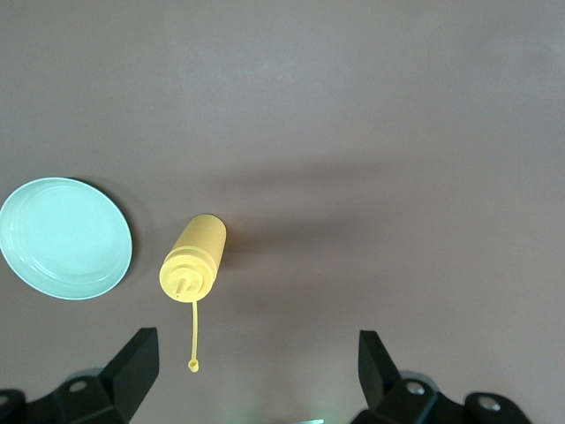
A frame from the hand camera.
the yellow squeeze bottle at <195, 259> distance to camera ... 39 centimeters
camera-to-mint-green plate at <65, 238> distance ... 54 centimeters
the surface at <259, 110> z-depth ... 50 centimeters
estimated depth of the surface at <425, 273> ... 59 centimeters
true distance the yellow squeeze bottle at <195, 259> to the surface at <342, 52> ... 35 centimeters
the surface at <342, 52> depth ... 48 centimeters
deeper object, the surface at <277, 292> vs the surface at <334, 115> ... the surface at <277, 292>
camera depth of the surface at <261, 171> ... 53 centimeters
